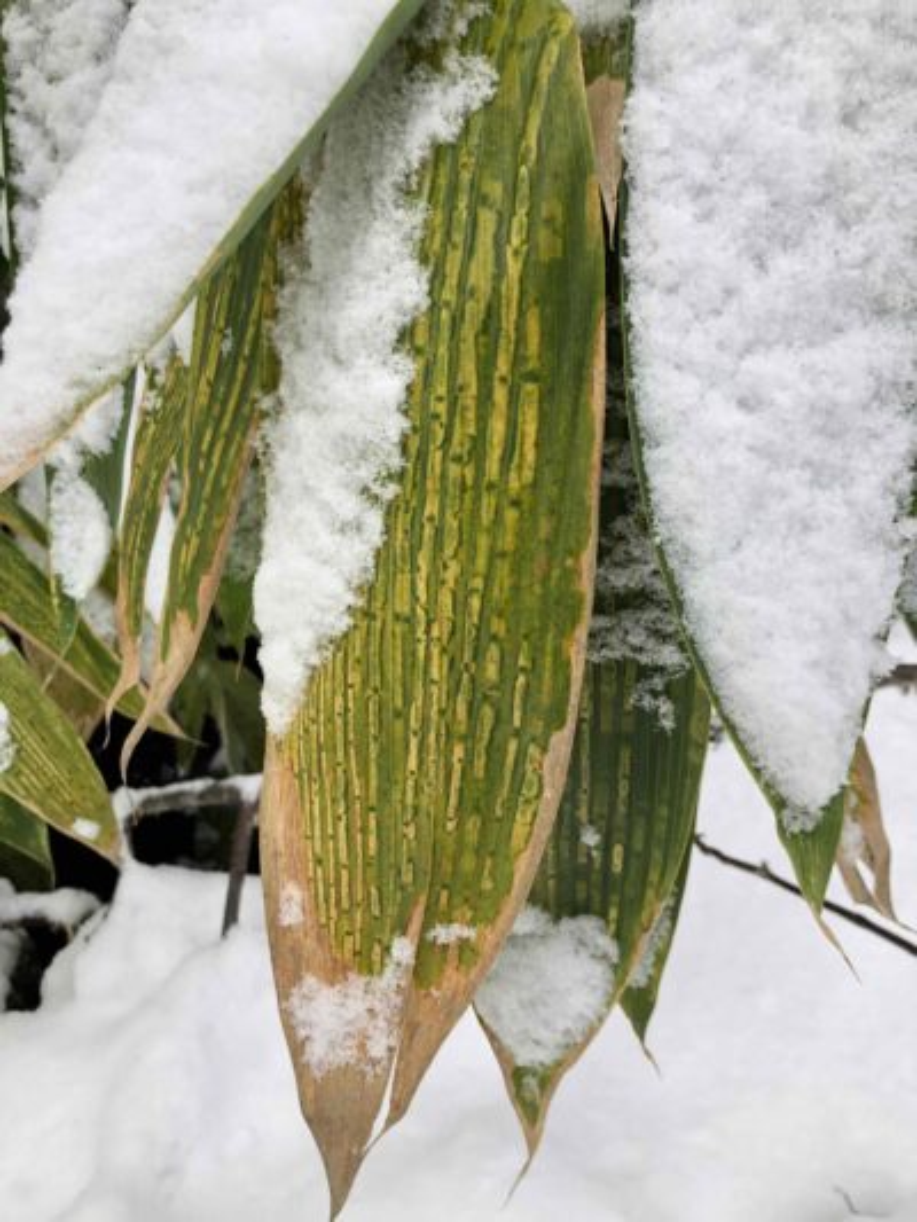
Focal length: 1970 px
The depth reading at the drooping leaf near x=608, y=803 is 393 millimetres.
